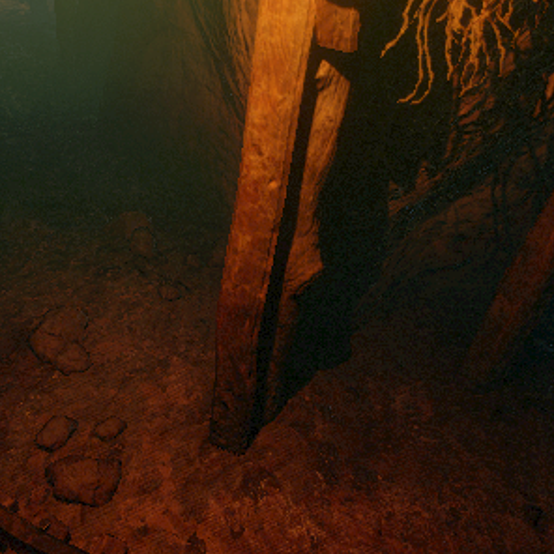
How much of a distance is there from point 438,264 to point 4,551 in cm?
368

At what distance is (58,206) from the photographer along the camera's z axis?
5.58 meters

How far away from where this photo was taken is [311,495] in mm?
3678

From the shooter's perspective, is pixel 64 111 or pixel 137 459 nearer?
pixel 137 459

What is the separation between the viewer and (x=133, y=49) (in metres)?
5.72

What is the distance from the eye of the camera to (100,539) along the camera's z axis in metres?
3.21

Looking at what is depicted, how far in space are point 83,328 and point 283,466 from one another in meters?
1.70

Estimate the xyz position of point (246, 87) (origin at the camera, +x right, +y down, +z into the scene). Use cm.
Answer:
(-21, -122, 382)

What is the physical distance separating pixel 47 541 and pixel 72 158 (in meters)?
4.11

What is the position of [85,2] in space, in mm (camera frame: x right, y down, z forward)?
(-2209, -3138, 6700)

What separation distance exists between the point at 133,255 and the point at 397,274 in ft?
7.17

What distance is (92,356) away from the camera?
4.17 m

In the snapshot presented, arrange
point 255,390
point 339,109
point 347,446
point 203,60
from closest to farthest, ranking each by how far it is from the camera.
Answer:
point 339,109, point 255,390, point 347,446, point 203,60

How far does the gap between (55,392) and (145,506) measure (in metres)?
1.02

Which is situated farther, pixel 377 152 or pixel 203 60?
pixel 203 60

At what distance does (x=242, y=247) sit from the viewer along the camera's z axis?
2.74 m

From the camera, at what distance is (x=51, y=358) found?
402 centimetres

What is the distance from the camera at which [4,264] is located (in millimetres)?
4845

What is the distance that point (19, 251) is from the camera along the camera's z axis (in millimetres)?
4941

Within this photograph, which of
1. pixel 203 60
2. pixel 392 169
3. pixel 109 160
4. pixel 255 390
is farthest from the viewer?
pixel 109 160

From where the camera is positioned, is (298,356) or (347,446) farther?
(298,356)

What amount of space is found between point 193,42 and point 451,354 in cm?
336

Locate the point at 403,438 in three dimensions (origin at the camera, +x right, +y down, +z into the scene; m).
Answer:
(0.84, 1.10, 4.14)
